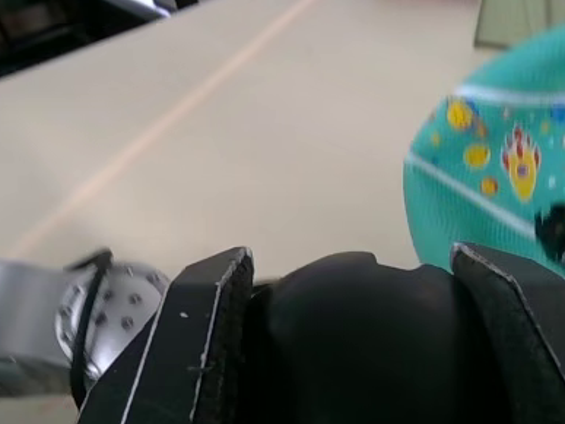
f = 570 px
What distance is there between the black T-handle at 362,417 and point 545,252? 19.6 cm
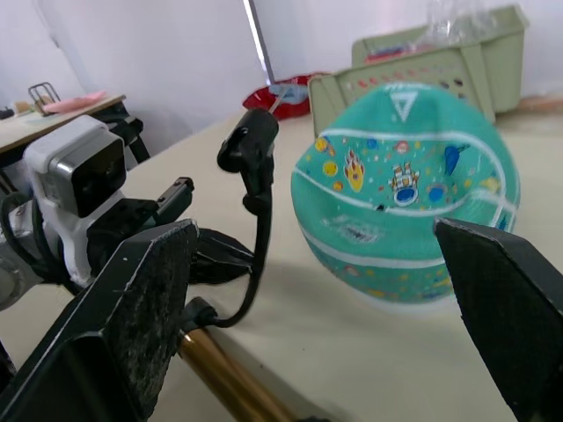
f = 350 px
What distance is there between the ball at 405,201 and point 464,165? 5.7 cm
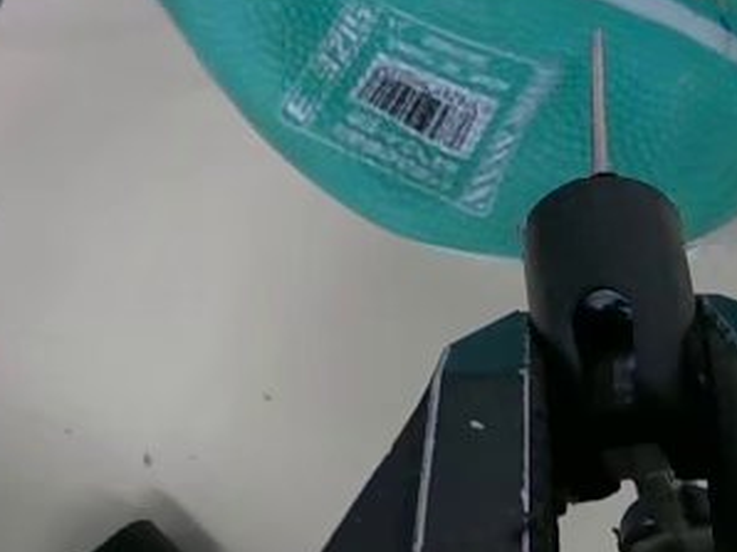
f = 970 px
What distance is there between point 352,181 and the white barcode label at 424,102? 2.4 cm
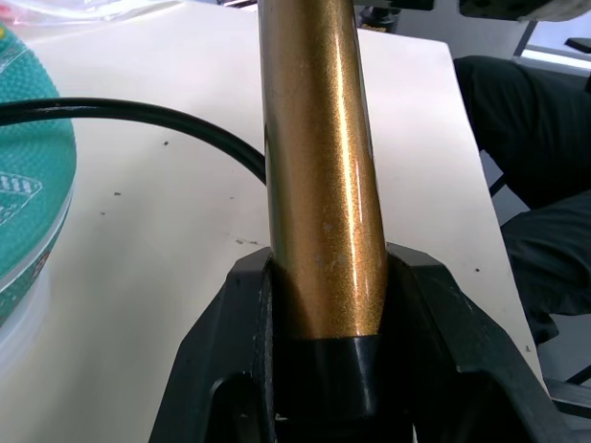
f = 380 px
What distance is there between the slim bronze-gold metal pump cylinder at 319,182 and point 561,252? 65.5 cm
